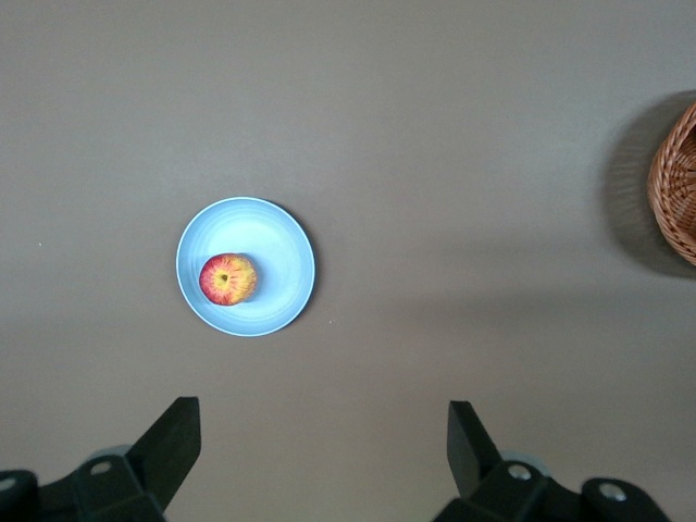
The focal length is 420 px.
Is the gap between the camera and pixel column 657, row 332 smaller than 420 millimetres? (Y/N)
Answer:
N.
What's the camera's distance to pixel column 345, row 51? Give it in millimeters.
Answer:
568 millimetres.
Guess how far pixel column 512, row 443 is from the lens. Give it in millimeters.
Answer:
633 millimetres.
how far away is pixel column 215, row 201 from the camera in this shot
Give it in millimeters.
Answer:
609 millimetres.
How far off is pixel column 296, row 430 from pixel column 512, row 443? Give it in millimeters.
Answer:
330 millimetres.
